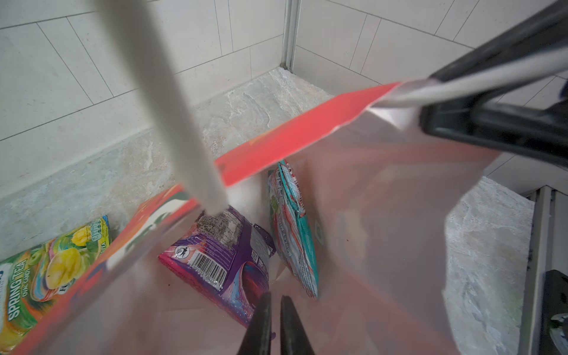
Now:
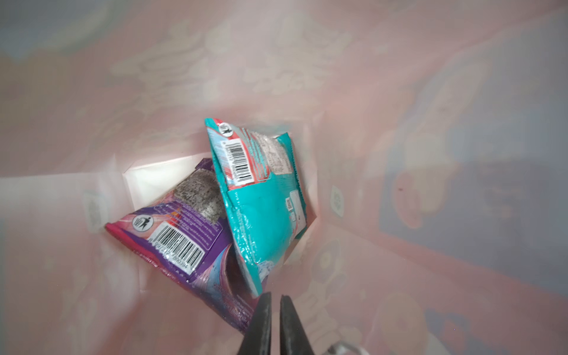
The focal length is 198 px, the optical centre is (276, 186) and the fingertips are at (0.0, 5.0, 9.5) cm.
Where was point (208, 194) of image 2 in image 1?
[221, 226]
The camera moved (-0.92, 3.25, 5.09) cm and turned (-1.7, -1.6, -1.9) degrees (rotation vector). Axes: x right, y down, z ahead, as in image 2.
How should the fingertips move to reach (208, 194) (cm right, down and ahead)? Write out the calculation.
Same point in image 1: (221, 226)
Lens distortion: small, but non-square pixels can throw off triangulation
Depth ≈ 17.7 cm
Right of the camera = (x - centre x) * depth / focal length = (208 - 276) * 17.7 / 198 = -6.1 cm
Down from the camera = (y - centre y) * depth / focal length = (194 - 186) * 17.7 / 198 = 0.7 cm
From the fingertips = (right, down, depth) - fingertips = (-6.1, 0.7, 17.7) - (0.0, 5.0, 9.5) = (-6.1, -4.3, 8.2) cm
Between the fingers? no
